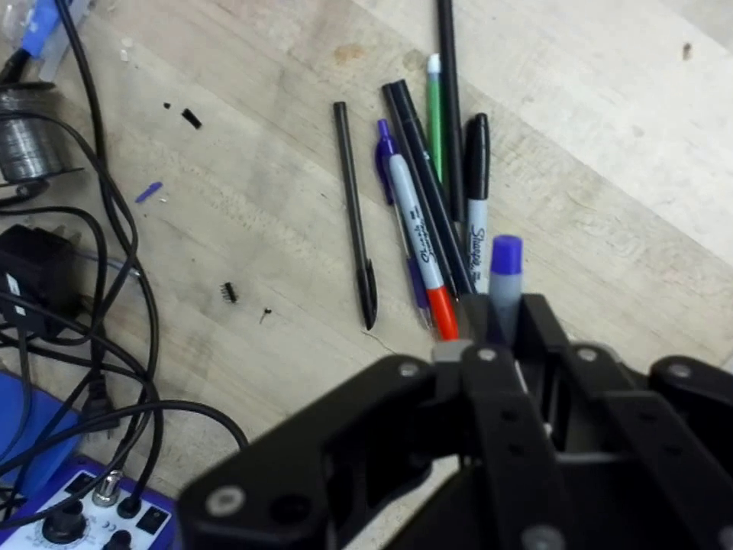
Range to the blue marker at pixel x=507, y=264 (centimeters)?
16.0
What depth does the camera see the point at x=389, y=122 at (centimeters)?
34.4
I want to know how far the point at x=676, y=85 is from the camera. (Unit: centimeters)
30.9
